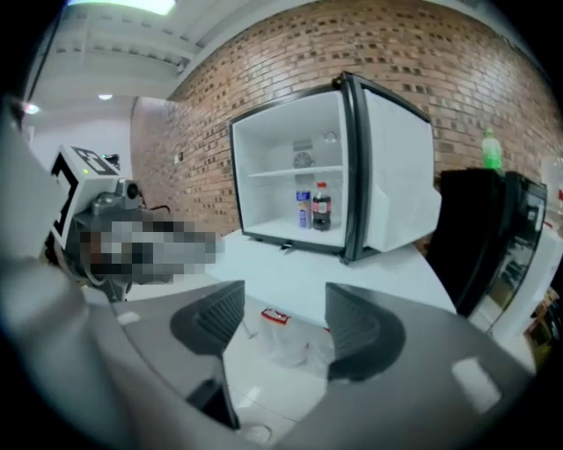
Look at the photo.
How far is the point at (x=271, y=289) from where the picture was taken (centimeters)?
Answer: 30.3
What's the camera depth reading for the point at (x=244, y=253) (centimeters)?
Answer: 46.7
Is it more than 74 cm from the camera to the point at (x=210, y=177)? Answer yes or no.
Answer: yes
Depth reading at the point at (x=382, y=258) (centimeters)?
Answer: 34.5
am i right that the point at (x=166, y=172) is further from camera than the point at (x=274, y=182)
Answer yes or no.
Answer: yes
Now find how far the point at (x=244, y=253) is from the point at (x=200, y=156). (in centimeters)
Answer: 120.0
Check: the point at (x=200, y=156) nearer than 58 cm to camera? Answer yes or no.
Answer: no
